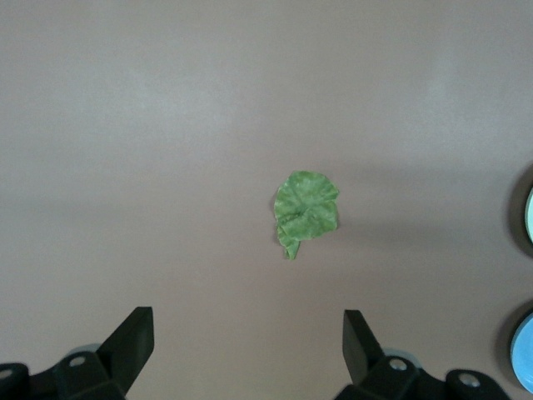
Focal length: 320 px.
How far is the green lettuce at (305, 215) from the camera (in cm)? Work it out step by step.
Physical span: about 9.8 cm
Edge pixels: (275, 215), (336, 215)
Span in the image = 336 - 275 = 61 px
Distance from the camera = focal length * physical span / span in the image = 320 * 9.8 / 61 = 51.4 cm
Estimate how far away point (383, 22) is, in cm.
47.4
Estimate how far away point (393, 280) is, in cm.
54.3
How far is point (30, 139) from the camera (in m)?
0.518
